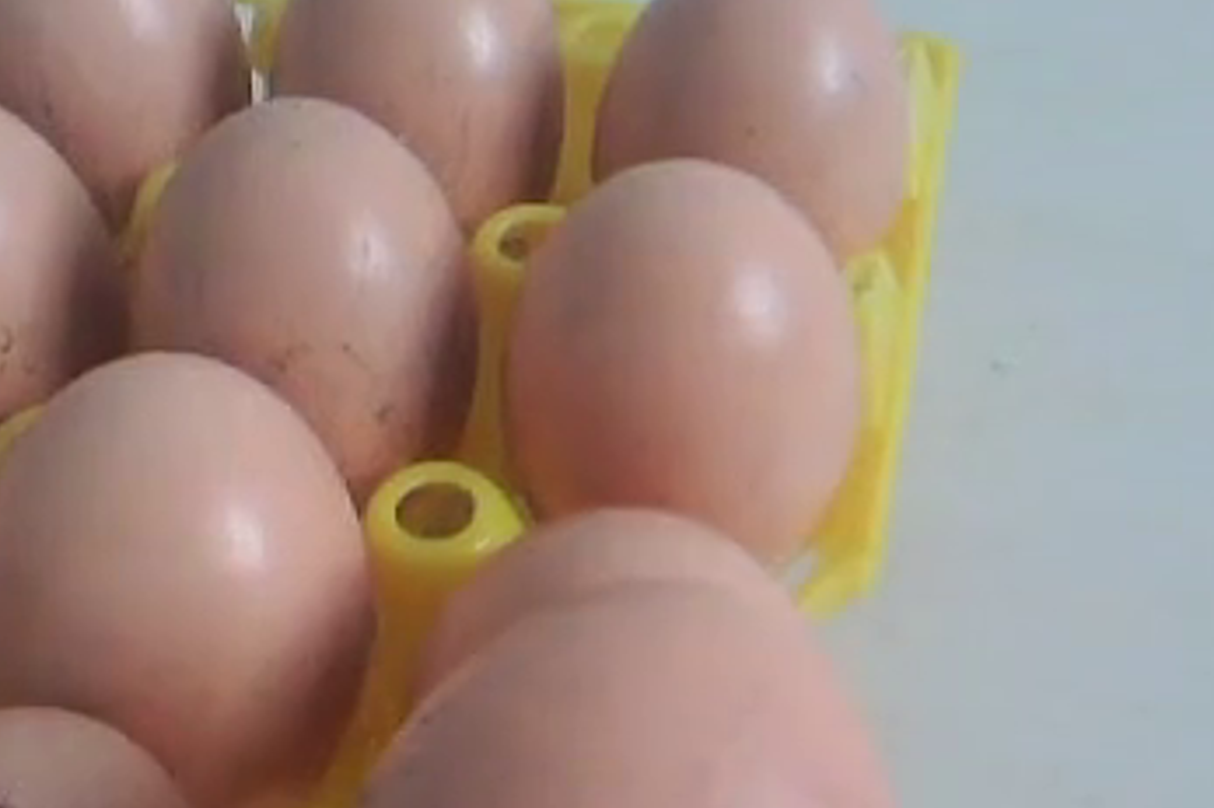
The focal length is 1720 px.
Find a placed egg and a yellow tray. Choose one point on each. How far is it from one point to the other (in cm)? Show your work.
Placed egg: at (306, 264), depth ≈ 19.2 cm
Yellow tray: at (439, 515), depth ≈ 19.8 cm
Gap across the image ≈ 3.1 cm
Depth gap = 19.8 − 19.2 = 0.6 cm
Straight-line distance = √(gap across the image² + depth gap²) = √(3.1² + 0.6²) = 3.2 cm
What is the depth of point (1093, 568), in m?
0.249
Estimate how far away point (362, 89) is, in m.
0.224
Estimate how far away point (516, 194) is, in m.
0.235
